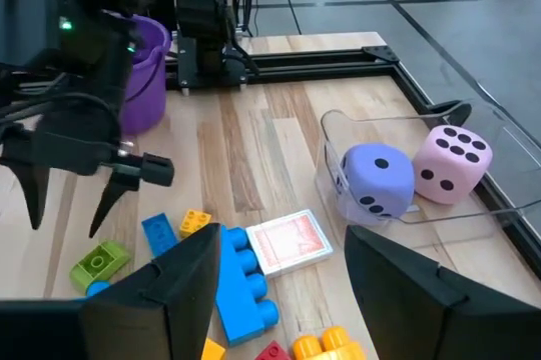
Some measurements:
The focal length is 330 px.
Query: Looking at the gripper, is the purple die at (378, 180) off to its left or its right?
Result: right
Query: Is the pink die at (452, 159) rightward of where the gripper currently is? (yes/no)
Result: yes
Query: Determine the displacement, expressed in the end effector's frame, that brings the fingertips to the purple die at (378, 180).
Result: right: 134mm; down: 77mm; forward: 261mm
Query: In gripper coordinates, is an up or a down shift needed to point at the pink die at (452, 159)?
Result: down
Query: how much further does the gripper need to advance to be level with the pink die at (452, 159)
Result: about 300mm
